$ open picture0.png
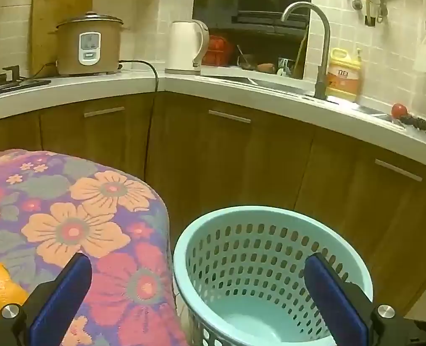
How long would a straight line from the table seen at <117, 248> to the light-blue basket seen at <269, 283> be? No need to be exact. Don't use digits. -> thirty-four centimetres
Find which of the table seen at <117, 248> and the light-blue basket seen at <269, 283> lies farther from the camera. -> the light-blue basket
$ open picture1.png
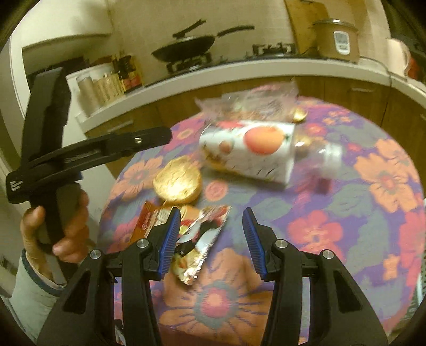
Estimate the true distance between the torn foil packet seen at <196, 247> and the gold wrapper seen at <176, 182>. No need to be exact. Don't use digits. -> eight centimetres
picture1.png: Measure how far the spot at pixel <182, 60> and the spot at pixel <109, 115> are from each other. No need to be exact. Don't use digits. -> forty-two centimetres
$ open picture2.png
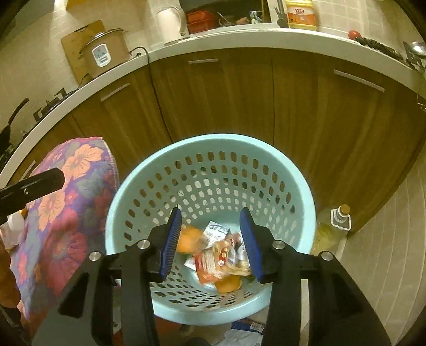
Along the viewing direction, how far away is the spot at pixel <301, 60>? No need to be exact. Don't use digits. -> thirty-one centimetres
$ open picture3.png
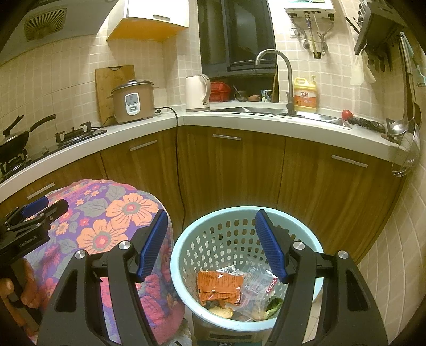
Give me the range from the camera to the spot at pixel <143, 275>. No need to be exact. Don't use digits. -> six centimetres
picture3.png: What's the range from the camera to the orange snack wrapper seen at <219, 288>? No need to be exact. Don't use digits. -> twenty-nine centimetres
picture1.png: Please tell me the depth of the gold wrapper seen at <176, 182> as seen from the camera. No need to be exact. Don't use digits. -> nineteen centimetres
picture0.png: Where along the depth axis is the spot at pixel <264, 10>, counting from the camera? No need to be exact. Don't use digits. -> one hundred sixteen centimetres
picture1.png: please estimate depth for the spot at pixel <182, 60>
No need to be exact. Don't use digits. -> sixty-three centimetres
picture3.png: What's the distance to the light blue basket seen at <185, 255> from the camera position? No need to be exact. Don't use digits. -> twenty-seven centimetres
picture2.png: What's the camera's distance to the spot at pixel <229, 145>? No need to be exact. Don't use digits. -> twenty-seven centimetres
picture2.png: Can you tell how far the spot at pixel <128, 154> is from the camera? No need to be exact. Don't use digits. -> seventy-one centimetres
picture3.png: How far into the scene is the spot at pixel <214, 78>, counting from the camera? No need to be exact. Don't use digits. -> one hundred twenty-eight centimetres
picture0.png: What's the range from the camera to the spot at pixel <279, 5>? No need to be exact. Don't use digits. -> one hundred eleven centimetres
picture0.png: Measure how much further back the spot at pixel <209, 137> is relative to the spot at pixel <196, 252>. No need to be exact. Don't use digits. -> forty-six centimetres
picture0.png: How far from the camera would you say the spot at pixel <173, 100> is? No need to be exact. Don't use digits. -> eighty-five centimetres
